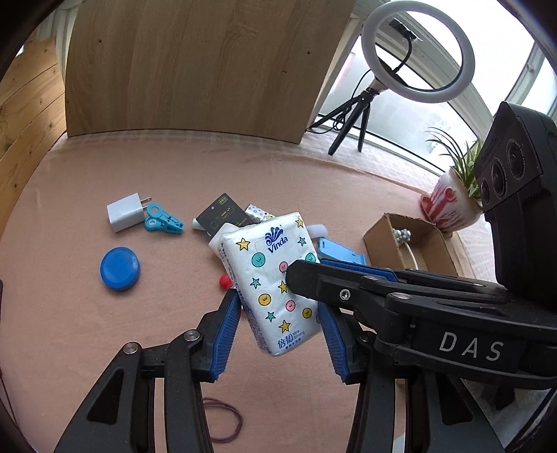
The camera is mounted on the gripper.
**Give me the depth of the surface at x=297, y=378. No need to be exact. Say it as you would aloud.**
Eight inches.

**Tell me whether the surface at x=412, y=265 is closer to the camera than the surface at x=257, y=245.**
No.

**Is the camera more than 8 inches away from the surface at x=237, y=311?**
No.

